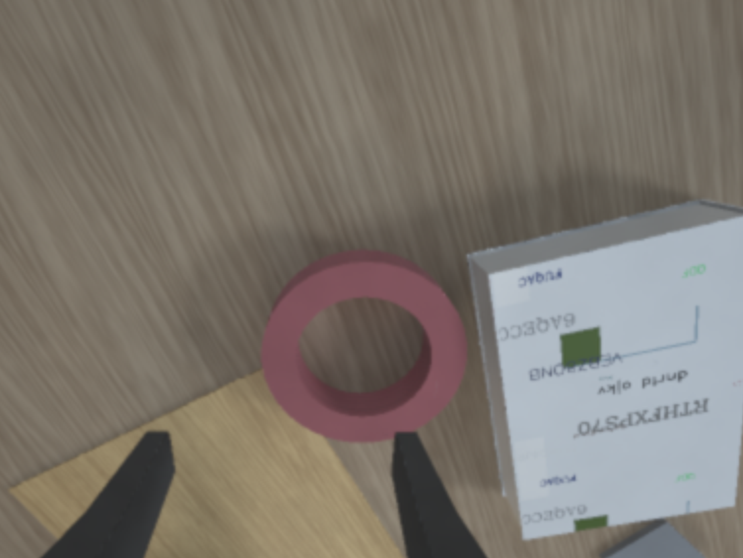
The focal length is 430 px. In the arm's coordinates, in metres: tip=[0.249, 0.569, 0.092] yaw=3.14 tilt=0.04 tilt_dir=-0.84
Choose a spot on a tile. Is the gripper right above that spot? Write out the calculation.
Tile: at (653, 557)
Spot straight below the gripper: (302, 314)
Offset right in the picture ≈ 0.256 m
Offset up in the picture ≈ -0.200 m
Picture right, in the arm's axes = (cos(yaw), sin(yaw)) = (cos(3.14), sin(3.14)) = (-1.000, 0.002)
Picture up, in the arm's axes = (-sin(yaw), cos(yaw)) = (-0.002, -1.000)
Move = offset right × picture right + offset up × picture up = 0.256 × (-1.000, 0.002) + (-0.200) × (-0.002, -1.000) = (-0.256, 0.201) m
New position = tip + move = (0.249, 0.569) + (-0.256, 0.201) = (-0.007, 0.770) m
Distance to move = √((-0.256)² + 0.201²) = 0.325 m
Lined up (within 0.02 m)? 0.325 ≥ 0.02, so no
